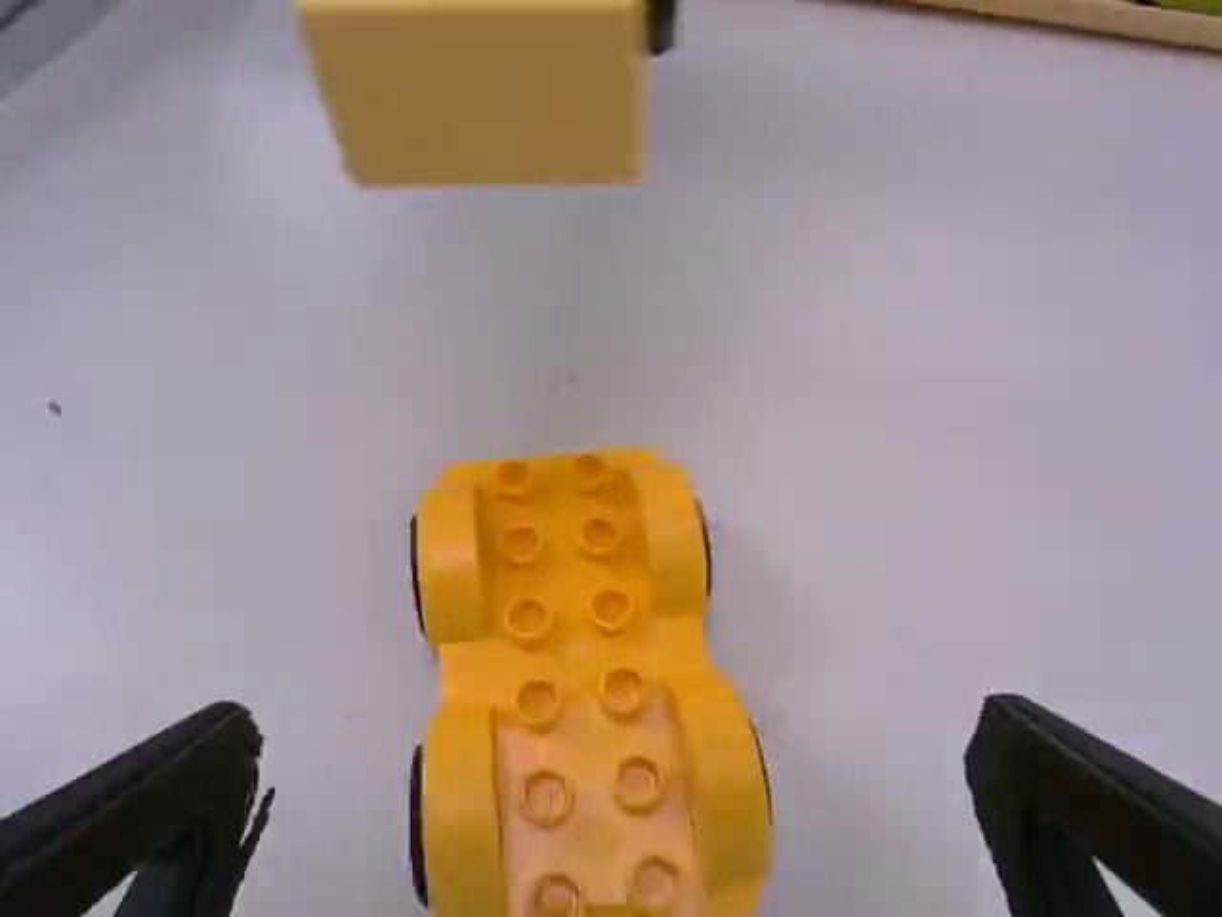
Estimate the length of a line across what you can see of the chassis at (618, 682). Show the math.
True size ≈ 5.4 cm
Edge pixels: (438, 682), (728, 682)
Size in pixels = 728 − 438 = 290 px
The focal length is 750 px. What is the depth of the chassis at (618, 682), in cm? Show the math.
Depth = focal length × true size / size in pixels = 750 × 5.4 / 290 = 14.0 cm
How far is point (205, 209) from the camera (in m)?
0.239
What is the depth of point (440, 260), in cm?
23.1
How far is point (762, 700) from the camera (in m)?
0.161
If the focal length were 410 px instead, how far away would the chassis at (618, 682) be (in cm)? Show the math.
Depth = focal length × true size / size in pixels = 410 × 5.4 / 290 = 7.6 cm
